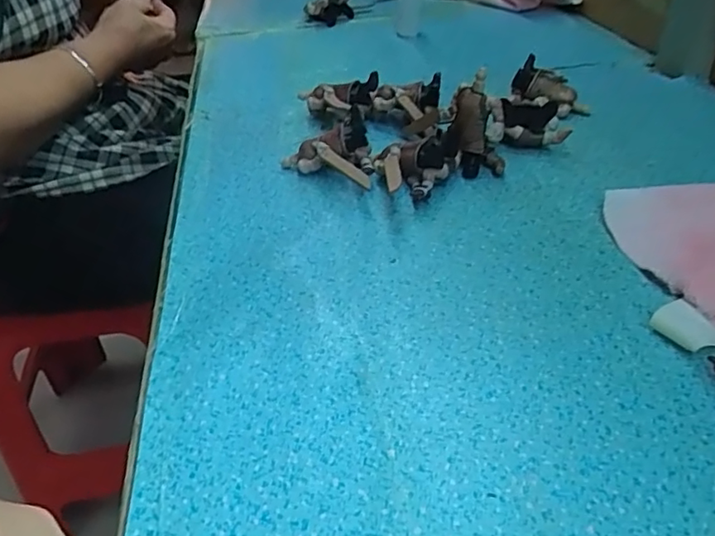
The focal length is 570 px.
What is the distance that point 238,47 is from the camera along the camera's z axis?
0.591 metres

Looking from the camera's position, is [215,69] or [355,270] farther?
[215,69]

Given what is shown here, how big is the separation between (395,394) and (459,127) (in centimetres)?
19.0

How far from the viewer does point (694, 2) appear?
1.592ft

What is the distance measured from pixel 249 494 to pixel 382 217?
179mm

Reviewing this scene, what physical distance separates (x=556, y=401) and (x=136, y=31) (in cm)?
55.8

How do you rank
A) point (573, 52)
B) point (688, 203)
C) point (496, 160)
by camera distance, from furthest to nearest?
point (573, 52)
point (496, 160)
point (688, 203)

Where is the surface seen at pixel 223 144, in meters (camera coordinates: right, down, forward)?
(-0.099, -0.092, 0.426)

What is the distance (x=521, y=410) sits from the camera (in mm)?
228

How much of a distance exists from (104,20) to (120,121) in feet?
0.327

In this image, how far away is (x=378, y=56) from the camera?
1.827 ft

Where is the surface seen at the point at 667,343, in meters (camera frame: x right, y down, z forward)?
(0.135, 0.033, 0.251)

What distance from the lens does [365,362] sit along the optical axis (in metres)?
0.252

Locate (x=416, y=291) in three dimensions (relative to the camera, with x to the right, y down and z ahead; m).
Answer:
(0.029, 0.012, 0.285)

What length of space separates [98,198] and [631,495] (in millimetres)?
554

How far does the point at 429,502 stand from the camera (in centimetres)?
20.1

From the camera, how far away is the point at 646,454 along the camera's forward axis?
0.210 m

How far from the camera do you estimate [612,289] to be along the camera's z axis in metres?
0.279

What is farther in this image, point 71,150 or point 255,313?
point 71,150

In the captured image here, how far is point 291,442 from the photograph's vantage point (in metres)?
0.224

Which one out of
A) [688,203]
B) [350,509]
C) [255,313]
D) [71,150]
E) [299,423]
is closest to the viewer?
[350,509]

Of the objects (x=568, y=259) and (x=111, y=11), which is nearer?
(x=568, y=259)

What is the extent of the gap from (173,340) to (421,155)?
7.09 inches
